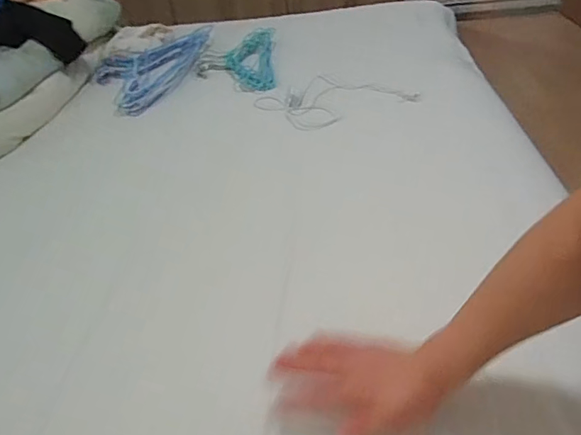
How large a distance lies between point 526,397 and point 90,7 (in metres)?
1.256

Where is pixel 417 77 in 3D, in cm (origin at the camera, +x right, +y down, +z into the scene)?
(29.2, -32.1, 102.9)

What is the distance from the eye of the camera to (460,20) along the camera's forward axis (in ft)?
8.171

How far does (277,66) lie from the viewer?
112.3 cm

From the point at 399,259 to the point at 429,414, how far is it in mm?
535

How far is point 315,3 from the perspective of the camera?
2.315 meters

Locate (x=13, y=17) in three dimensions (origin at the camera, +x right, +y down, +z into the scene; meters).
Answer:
(-0.594, -0.431, 1.024)

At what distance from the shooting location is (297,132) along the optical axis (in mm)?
911

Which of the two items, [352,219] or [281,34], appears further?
[281,34]

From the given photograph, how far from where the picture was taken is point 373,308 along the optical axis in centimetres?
88.6

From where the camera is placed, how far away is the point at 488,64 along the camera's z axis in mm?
2067

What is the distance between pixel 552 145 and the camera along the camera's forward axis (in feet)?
5.632

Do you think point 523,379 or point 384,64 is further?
point 384,64

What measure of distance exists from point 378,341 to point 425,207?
1.715ft

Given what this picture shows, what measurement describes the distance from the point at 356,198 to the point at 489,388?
520 mm

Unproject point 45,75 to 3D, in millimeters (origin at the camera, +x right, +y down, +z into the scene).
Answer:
(-526, -307, 1022)

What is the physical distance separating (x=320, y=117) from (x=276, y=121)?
9.2 cm

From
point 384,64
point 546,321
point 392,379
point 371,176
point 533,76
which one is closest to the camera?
point 546,321

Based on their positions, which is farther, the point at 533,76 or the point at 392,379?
the point at 533,76

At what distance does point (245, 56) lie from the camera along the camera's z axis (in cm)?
113.1

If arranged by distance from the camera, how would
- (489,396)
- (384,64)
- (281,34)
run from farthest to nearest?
(281,34) > (384,64) > (489,396)

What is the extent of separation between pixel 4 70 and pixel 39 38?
133mm

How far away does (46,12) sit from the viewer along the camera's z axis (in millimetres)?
1097
